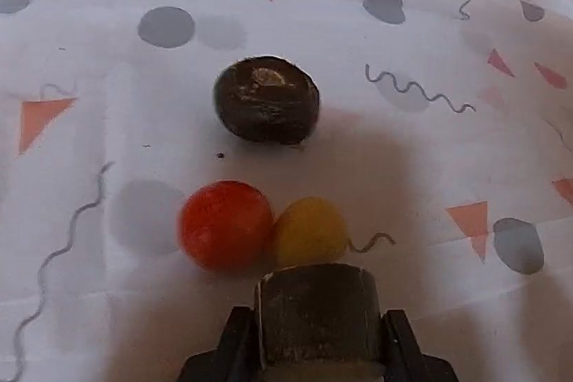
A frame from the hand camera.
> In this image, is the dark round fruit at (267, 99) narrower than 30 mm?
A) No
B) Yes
A
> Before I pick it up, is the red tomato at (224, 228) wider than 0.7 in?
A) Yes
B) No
A
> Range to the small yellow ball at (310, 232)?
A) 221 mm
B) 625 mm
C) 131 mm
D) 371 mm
C
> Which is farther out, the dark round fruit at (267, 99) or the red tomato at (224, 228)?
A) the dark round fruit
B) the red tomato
A
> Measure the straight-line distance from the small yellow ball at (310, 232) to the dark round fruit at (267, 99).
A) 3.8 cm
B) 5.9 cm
B
